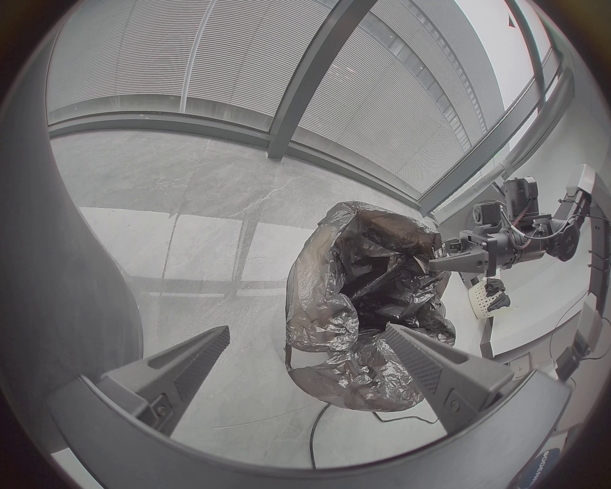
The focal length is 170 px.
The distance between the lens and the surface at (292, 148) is 72.1 centimetres.
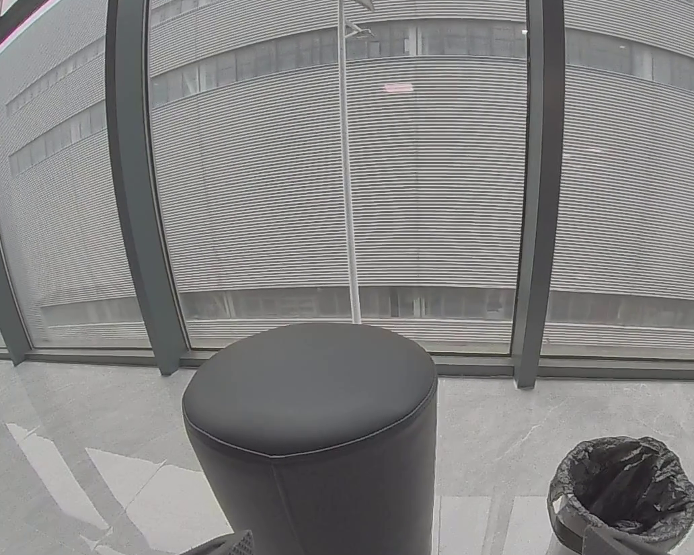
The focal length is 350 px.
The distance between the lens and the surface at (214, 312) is 146.7 centimetres.
